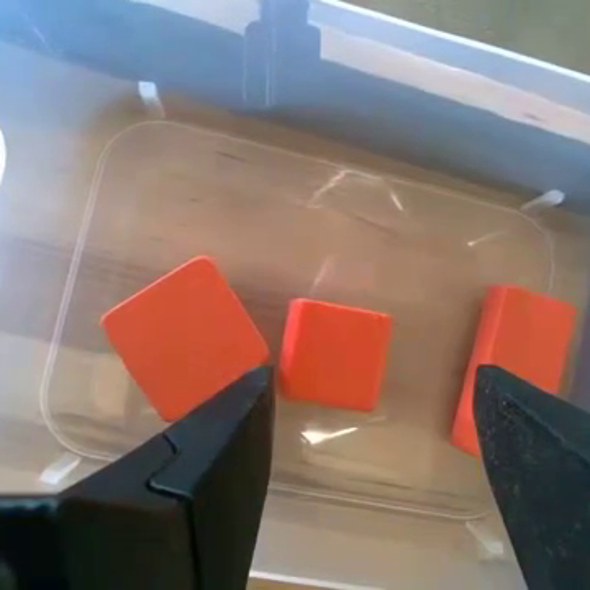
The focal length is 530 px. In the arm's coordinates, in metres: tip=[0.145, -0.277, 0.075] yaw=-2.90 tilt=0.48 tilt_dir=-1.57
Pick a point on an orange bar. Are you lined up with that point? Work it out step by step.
Orange bar: pixel (521, 344)
Where the gripper would land: (343, 374)
Gap right in the picture ≈ 0.068 m
Gap up in the picture ≈ 0.009 m
Picture right, in the arm's axes = (cos(yaw), sin(yaw)) = (cos(-2.90), sin(-2.90)) = (-0.971, -0.239)
Picture up, in the arm's axes = (-sin(yaw), cos(yaw)) = (0.239, -0.971)
Move = gap right × picture right + gap up × picture up = 0.068 × (-0.971, -0.239) + 0.009 × (0.239, -0.971) = (-0.064, -0.025) m
Goal = tip + move = (0.145, -0.277) + (-0.064, -0.025) = (0.081, -0.302) m
Distance to move = √((-0.064)² + (-0.025)²) = 0.069 m
Lined up (within 0.02 m)? 0.069 ≥ 0.02, so no
